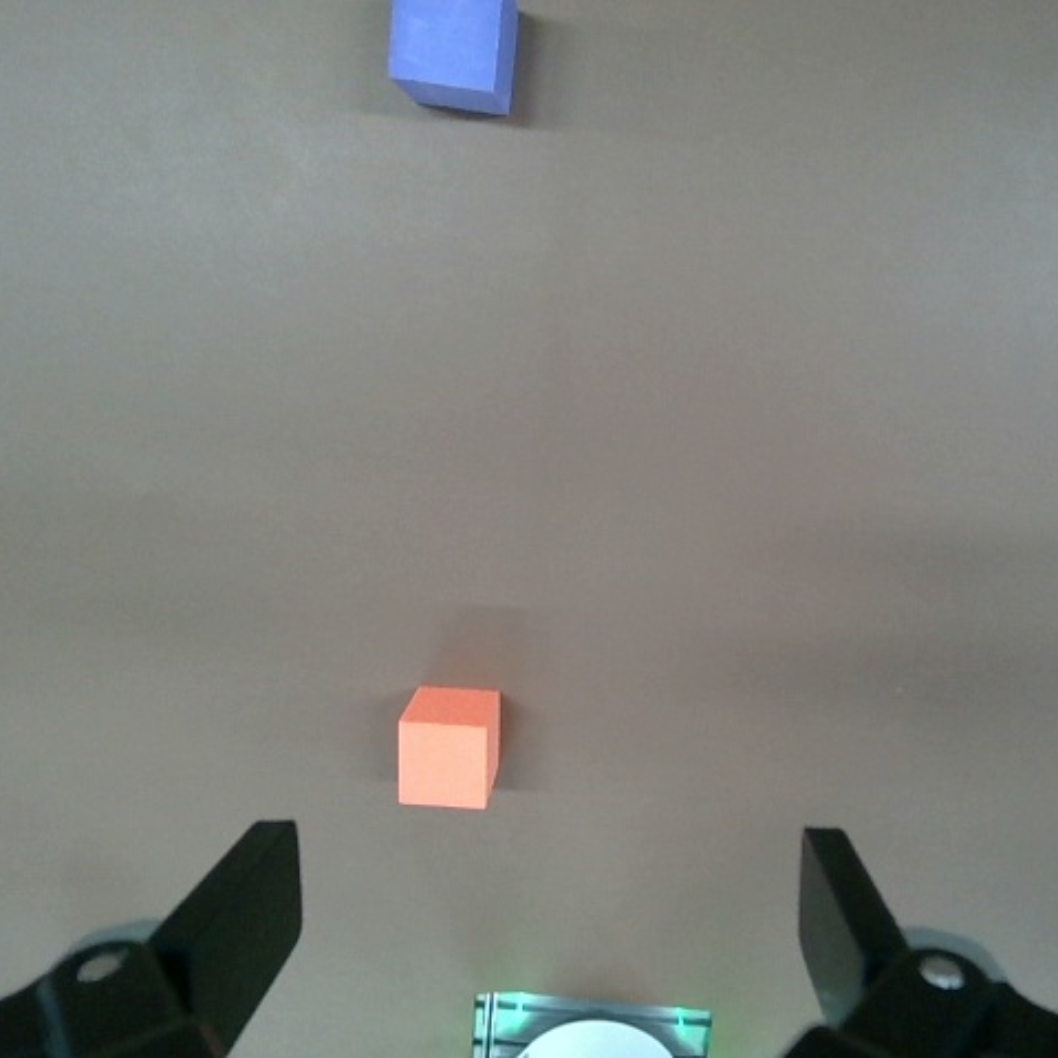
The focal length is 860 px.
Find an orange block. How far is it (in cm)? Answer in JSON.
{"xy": [448, 746], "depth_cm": 57.9}
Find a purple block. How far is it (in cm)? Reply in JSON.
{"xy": [455, 47], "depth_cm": 46.7}
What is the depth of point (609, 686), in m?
0.630
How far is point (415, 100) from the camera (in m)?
0.527
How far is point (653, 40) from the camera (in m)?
0.520
